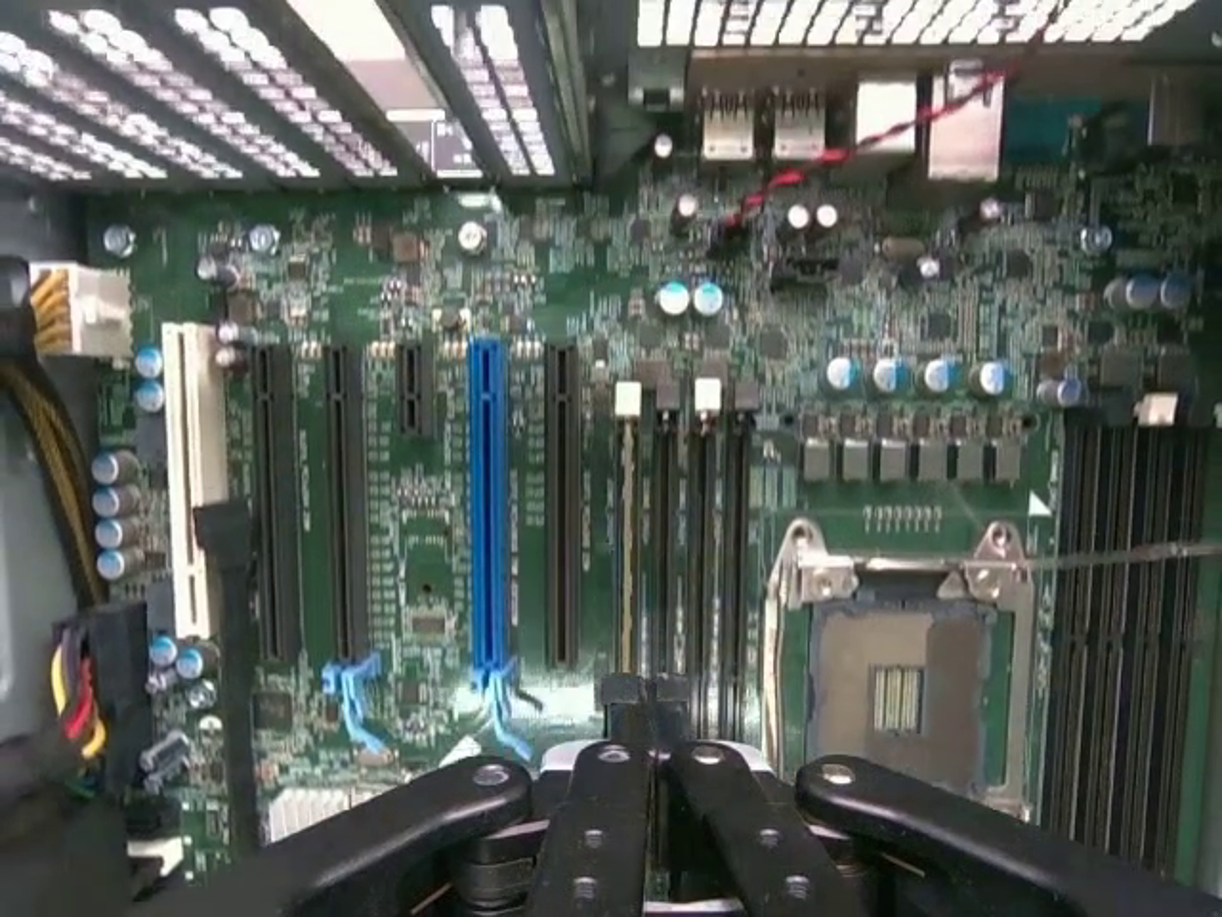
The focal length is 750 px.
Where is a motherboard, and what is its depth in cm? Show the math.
Location: (548, 444)
Opposite edges: (112, 537), (1065, 473)
Span in the image = sqrt((1065 - 112)^2 + (537 - 473)^2) = 955 px
True span: about 27.0 cm
Distance = focal length * true span / span in the image = 750 * 27.0 / 955 = 21.2 cm
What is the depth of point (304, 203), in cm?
20.9
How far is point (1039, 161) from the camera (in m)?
0.202
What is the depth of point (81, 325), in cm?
19.2
